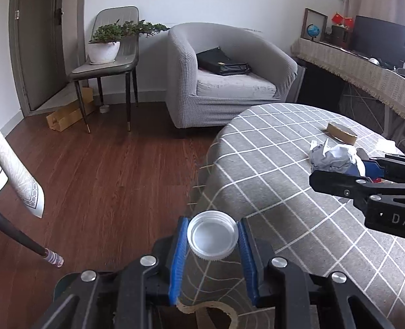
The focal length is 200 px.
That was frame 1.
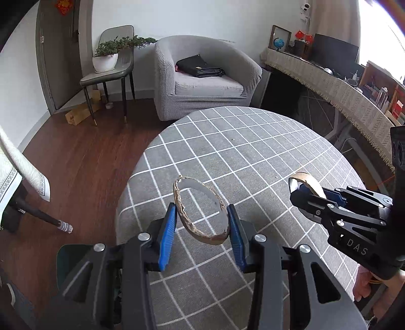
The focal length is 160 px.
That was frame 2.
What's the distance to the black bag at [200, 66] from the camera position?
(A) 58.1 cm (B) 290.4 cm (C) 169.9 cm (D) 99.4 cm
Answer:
D
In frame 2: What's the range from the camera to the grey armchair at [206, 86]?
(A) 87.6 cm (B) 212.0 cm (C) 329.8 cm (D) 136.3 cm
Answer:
A
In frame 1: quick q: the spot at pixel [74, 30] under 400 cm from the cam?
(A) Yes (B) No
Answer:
A
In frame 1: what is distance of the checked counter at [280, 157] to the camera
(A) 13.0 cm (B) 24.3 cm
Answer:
B
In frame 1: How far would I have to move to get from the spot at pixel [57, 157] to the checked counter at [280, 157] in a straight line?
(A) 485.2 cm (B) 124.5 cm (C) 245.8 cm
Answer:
B
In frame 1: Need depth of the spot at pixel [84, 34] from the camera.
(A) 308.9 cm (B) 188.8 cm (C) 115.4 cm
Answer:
C
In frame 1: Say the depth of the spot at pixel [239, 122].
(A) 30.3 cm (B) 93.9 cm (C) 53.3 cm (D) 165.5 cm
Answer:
A
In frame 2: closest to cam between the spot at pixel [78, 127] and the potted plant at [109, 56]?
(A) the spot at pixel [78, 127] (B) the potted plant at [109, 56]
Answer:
B
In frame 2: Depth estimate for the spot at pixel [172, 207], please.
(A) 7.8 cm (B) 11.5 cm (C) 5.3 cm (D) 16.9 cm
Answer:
B
